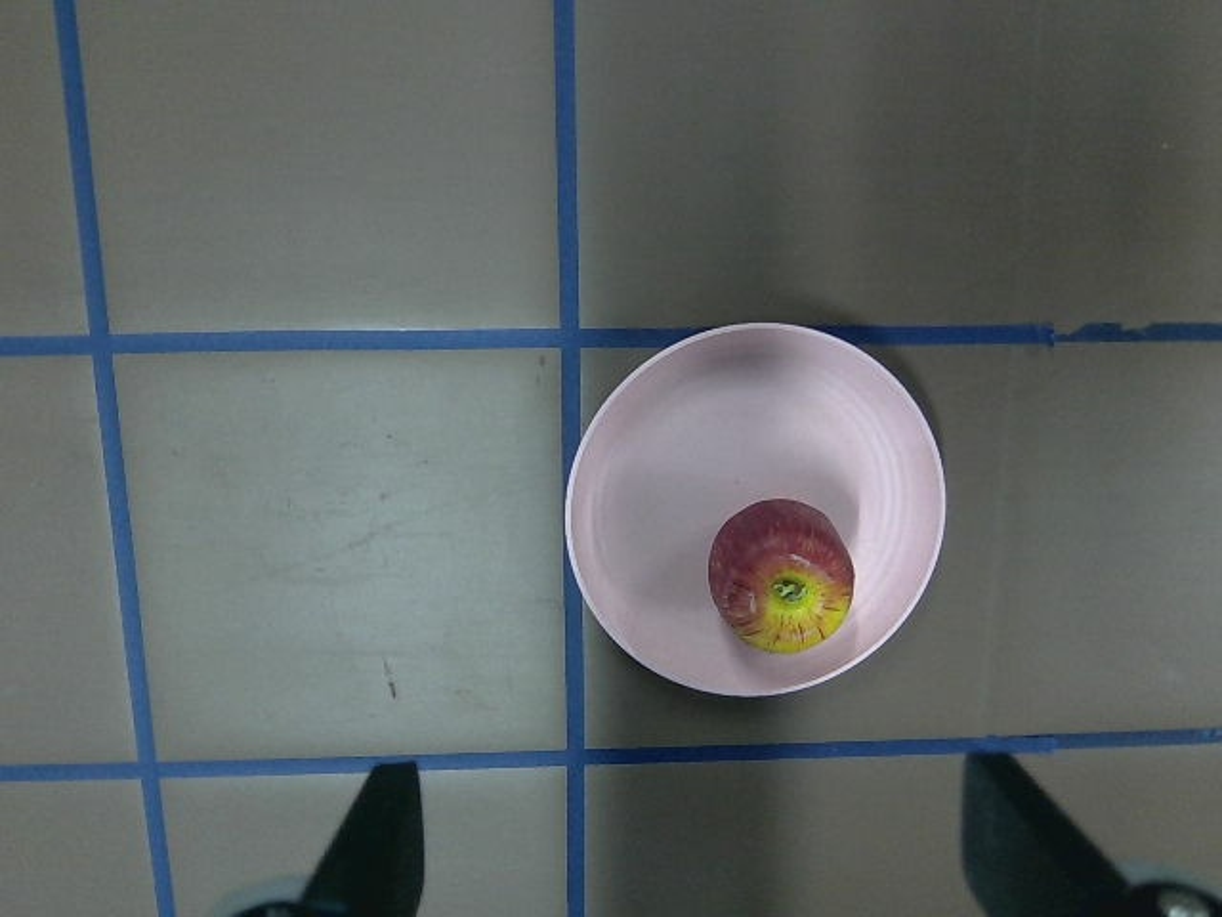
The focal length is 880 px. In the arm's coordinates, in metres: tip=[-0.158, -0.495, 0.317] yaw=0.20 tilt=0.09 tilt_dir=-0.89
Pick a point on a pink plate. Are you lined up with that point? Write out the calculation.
Pink plate: at (745, 415)
Where the gripper would land: (615, 460)
Error right in the image ≈ 0.070 m
Error up in the image ≈ 0.023 m
Image right, in the arm's axes = (cos(yaw), sin(yaw)) = (cos(0.20), sin(0.20)) = (0.980, 0.199)
Image up, in the arm's axes = (-sin(yaw), cos(yaw)) = (-0.199, 0.980)
Move = error right * image right + error up * image up = 0.070 * (0.980, 0.199) + 0.023 * (-0.199, 0.980) = (0.064, 0.036) m
New position = tip + move = (-0.158, -0.495) + (0.064, 0.036) = (-0.094, -0.459) m
Distance to move = sqrt(0.064^2 + 0.036^2) = 0.073 m
Lined up (within 0.02 m)? 0.073 >= 0.02, so no
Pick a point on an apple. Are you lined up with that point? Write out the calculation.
Apple: at (778, 558)
Where the gripper would land: (615, 460)
Error right in the image ≈ 0.074 m
Error up in the image ≈ -0.036 m
Image right, in the arm's axes = (cos(yaw), sin(yaw)) = (cos(0.20), sin(0.20)) = (0.980, 0.199)
Image up, in the arm's axes = (-sin(yaw), cos(yaw)) = (-0.199, 0.980)
Move = error right * image right + error up * image up = 0.074 * (0.980, 0.199) + (-0.036) * (-0.199, 0.980) = (0.080, -0.021) m
New position = tip + move = (-0.158, -0.495) + (0.080, -0.021) = (-0.078, -0.516) m
Distance to move = sqrt(0.080^2 + (-0.021)^2) = 0.083 m
Lined up (within 0.02 m)? 0.083 >= 0.02, so no
